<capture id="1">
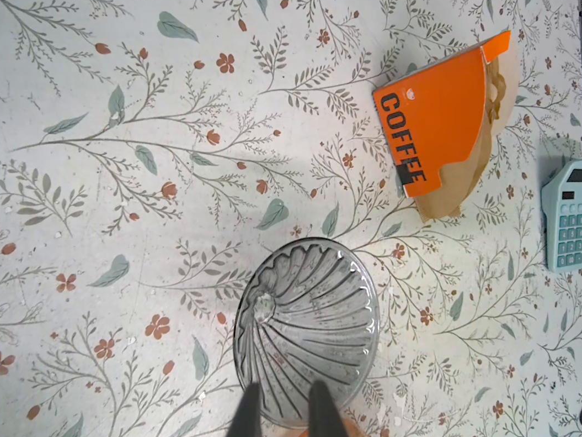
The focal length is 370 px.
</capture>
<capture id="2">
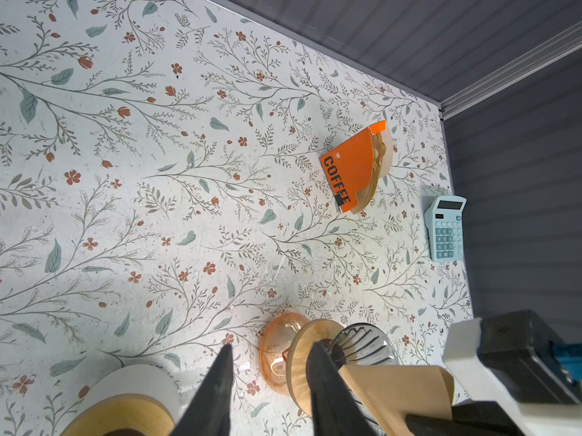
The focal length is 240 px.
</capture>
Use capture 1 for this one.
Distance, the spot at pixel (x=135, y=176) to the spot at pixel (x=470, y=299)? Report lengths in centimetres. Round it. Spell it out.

Thirty-nine centimetres.

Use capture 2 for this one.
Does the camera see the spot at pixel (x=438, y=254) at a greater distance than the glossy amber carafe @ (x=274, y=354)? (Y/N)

Y.

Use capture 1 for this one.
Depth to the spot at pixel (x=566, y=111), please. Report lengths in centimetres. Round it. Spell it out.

Fifty-seven centimetres.

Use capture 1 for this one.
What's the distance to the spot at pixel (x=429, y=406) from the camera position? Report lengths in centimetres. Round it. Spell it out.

Forty-one centimetres.

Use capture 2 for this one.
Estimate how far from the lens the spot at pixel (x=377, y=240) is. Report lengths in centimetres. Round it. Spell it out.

Fifty-three centimetres.

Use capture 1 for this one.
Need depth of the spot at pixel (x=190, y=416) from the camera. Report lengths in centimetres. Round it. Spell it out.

Twenty-nine centimetres.

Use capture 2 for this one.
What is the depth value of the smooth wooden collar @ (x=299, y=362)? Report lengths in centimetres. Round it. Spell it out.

Twenty-eight centimetres.

